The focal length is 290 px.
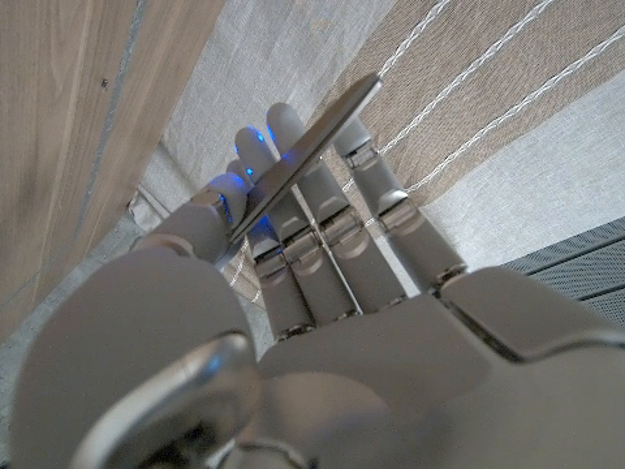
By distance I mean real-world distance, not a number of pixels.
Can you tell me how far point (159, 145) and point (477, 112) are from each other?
0.720 m

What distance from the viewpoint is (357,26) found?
0.508 m

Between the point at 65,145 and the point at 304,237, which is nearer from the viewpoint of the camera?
the point at 304,237

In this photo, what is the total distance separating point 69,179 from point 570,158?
33.95 inches

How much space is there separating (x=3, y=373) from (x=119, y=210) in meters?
0.405

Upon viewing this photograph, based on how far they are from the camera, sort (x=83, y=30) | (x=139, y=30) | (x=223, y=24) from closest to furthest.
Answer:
1. (x=83, y=30)
2. (x=139, y=30)
3. (x=223, y=24)

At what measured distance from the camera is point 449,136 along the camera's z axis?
23.17 inches

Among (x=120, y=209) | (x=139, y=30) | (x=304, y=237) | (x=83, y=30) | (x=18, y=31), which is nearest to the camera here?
(x=304, y=237)

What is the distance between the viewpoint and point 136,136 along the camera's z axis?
0.542 metres

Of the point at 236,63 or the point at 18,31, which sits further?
the point at 236,63

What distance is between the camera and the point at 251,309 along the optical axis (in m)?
1.103

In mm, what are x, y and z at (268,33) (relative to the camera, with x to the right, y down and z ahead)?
(-82, -341, 541)

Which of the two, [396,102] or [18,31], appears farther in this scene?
[396,102]

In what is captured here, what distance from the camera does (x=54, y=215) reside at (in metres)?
0.439

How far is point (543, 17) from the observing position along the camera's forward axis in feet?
1.504

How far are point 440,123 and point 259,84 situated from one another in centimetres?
36.7

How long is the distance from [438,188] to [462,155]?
0.262 ft

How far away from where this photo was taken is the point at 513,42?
19.00 inches

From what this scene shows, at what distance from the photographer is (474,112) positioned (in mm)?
556

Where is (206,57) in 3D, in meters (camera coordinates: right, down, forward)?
(-0.214, -0.325, 0.585)

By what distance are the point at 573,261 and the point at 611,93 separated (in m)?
1.140

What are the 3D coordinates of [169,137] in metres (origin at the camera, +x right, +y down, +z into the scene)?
(-0.354, -0.220, 0.714)

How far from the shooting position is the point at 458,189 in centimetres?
65.5
